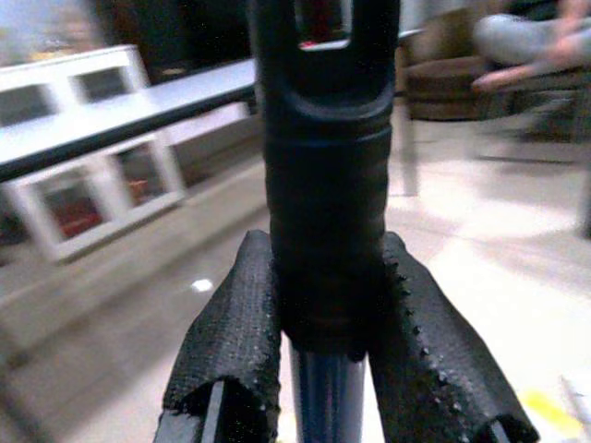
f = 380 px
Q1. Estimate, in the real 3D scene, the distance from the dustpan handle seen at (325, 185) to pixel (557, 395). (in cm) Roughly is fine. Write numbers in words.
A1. Ninety-eight centimetres.

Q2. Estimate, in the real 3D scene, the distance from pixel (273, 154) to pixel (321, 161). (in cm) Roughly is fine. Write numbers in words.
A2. One centimetre.

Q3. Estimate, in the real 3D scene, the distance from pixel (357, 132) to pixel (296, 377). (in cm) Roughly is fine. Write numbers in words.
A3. Seven centimetres.

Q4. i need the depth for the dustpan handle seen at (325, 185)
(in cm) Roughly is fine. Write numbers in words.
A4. Six centimetres.

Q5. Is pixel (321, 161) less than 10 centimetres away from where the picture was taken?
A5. Yep.

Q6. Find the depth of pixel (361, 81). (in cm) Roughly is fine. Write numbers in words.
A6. Six centimetres.

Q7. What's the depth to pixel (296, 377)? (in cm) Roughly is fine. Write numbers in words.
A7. Ten centimetres.

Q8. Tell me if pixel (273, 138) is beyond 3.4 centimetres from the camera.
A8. Yep.

